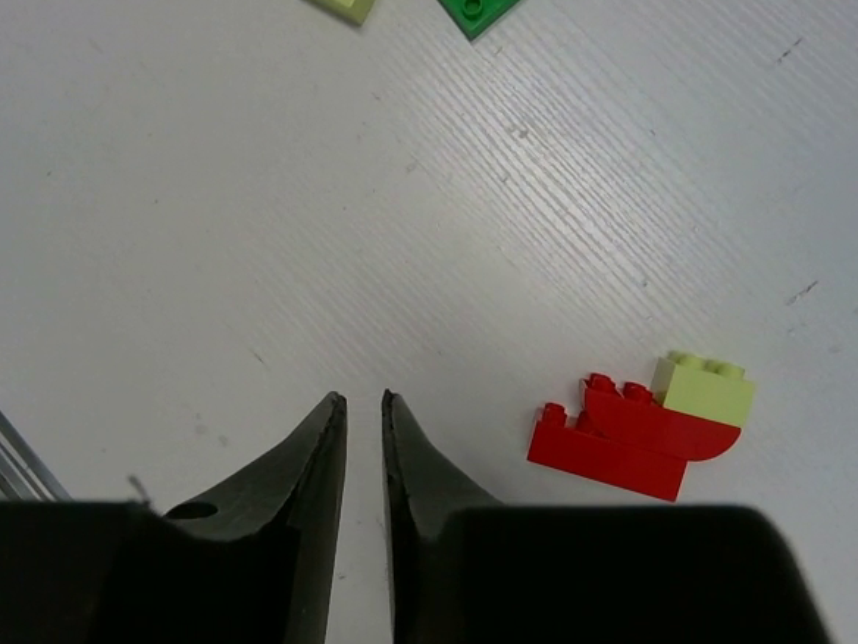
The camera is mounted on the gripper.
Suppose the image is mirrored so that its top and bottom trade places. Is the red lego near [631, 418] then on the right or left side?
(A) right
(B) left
A
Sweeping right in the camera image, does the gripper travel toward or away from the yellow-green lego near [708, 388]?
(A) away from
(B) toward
B
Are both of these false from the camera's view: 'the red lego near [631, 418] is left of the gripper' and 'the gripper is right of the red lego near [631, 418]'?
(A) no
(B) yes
B
